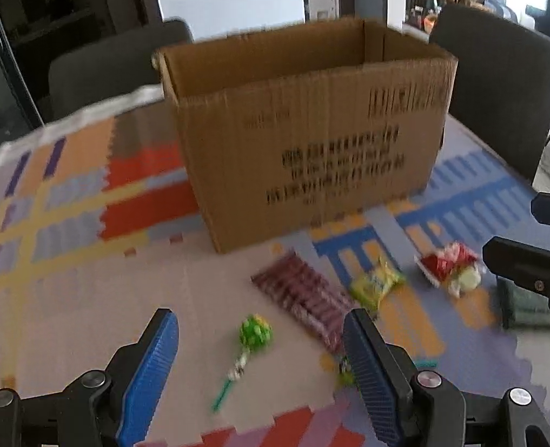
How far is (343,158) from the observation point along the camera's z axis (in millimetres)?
259

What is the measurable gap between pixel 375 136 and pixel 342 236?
3.87 inches

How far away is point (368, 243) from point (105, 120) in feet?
1.636

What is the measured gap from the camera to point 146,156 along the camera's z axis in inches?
16.70

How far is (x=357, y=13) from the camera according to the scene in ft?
9.945

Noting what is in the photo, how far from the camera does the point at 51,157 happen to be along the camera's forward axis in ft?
1.550

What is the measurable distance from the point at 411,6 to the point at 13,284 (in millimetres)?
2787

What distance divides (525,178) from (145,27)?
94.3cm

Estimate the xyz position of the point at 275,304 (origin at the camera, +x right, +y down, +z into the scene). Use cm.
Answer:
(0.0, 6.5, 26.2)

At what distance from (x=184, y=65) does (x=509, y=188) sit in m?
0.392

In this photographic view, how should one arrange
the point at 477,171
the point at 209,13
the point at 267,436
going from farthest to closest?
the point at 209,13
the point at 477,171
the point at 267,436

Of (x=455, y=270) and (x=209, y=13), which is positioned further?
(x=209, y=13)

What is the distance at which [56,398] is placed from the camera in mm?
65

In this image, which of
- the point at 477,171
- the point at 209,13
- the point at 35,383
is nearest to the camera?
the point at 35,383

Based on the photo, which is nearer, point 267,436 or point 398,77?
point 267,436

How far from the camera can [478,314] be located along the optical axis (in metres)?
0.234

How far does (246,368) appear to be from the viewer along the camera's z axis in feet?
0.742

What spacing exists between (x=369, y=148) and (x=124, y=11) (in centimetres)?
146.2

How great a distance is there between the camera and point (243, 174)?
23.9cm

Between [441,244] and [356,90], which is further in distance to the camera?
[441,244]

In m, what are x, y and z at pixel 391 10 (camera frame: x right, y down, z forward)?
(0.964, -1.734, 2.183)

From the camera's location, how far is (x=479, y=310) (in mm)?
235

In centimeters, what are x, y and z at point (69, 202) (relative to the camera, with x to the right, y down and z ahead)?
(-26.9, -2.9, 37.6)
